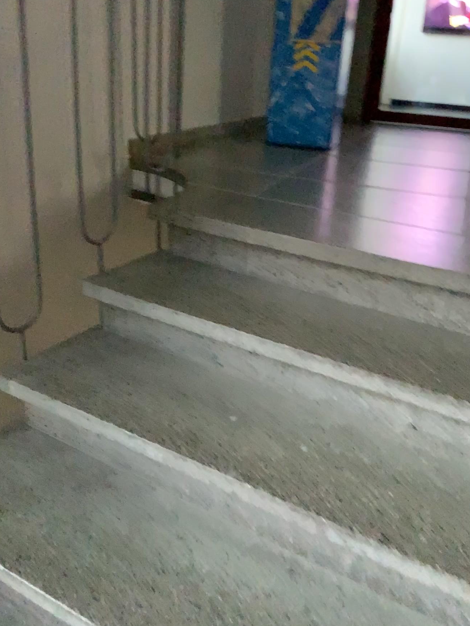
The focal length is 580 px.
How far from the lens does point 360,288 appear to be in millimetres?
1589

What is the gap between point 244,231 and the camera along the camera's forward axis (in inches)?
67.6

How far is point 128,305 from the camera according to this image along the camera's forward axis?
1.56m

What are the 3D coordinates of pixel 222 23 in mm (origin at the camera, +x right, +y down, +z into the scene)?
(-69, -1630, 3232)

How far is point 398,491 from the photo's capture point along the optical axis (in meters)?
1.16

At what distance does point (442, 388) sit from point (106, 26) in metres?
1.88

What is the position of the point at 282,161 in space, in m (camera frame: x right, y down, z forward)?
(0.22, -0.71, 2.68)

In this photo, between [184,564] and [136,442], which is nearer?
[184,564]

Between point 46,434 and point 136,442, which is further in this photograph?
point 46,434

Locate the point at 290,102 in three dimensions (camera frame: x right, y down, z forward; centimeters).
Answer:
(29, -111, 303)

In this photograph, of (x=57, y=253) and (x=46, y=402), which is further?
(x=57, y=253)

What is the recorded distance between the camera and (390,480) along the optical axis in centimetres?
119

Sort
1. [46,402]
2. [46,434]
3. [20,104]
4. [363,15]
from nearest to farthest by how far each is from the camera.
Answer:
[46,402]
[46,434]
[20,104]
[363,15]

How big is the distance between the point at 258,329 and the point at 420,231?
25.3 inches

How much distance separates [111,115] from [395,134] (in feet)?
8.09

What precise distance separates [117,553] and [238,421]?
38cm

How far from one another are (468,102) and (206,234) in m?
3.64

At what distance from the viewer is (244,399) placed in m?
1.43

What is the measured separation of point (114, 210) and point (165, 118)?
544mm

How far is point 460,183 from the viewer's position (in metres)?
2.46

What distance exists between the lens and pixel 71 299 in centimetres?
236

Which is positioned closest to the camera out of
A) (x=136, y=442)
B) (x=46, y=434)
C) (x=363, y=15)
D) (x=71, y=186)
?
(x=136, y=442)

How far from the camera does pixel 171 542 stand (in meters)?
1.23
